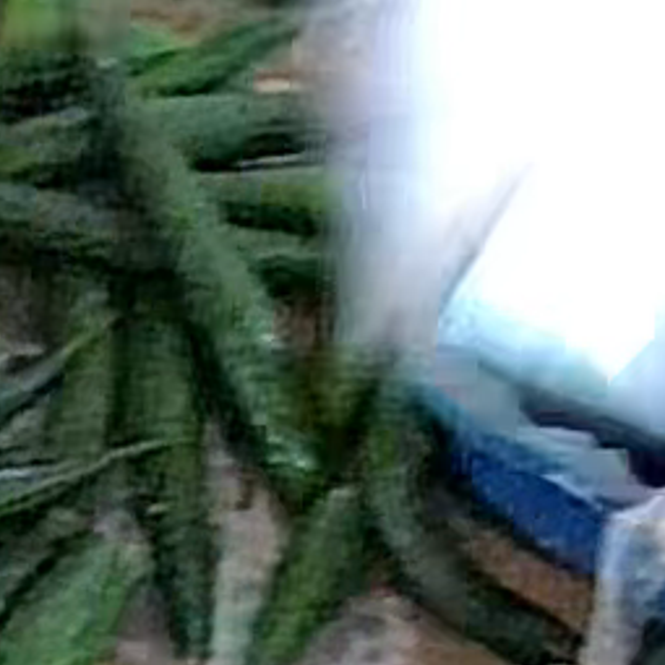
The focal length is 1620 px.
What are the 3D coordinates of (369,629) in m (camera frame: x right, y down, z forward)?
(0.019, 0.148, 0.805)

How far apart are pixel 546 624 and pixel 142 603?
196 mm

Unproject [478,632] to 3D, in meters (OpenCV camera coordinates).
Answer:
(0.072, 0.147, 0.801)

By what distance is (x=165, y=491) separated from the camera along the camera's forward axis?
0.825 meters

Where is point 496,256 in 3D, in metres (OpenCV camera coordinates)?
(0.067, -0.030, 0.689)

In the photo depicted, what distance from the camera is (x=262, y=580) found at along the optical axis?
31.57 inches

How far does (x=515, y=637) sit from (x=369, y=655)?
7.1cm

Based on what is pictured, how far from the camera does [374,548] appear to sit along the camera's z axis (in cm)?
81.8

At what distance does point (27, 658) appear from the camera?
2.450ft

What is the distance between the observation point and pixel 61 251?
34.44 inches

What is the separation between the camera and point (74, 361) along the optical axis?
825 millimetres

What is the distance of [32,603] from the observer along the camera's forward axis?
76.1 centimetres

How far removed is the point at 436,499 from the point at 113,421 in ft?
0.560

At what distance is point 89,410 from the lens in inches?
32.49

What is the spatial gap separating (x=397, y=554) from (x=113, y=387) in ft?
0.564

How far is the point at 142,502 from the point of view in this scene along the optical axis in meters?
0.819
